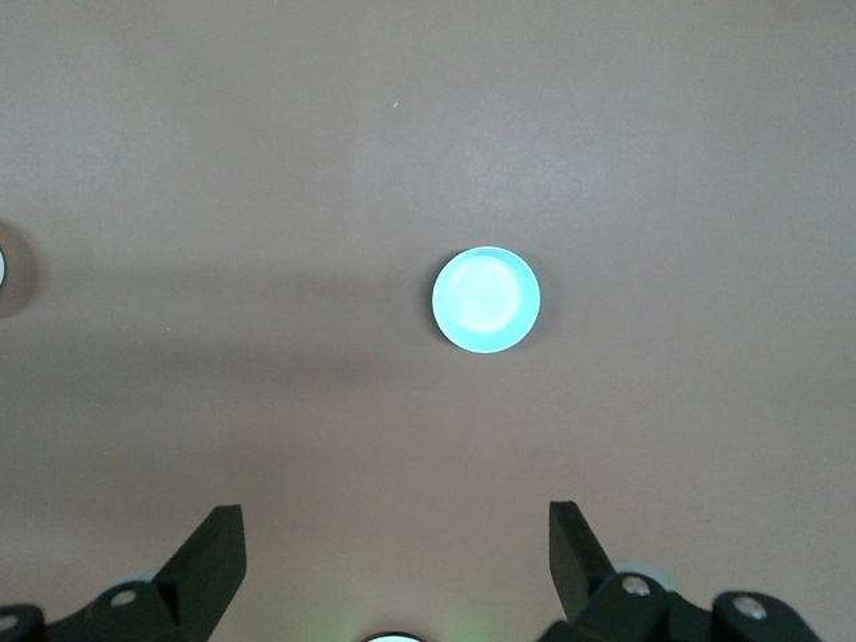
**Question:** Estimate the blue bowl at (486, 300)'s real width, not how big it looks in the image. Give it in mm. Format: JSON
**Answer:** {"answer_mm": 123}

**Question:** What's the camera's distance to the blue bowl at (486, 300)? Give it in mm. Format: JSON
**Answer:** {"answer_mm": 610}

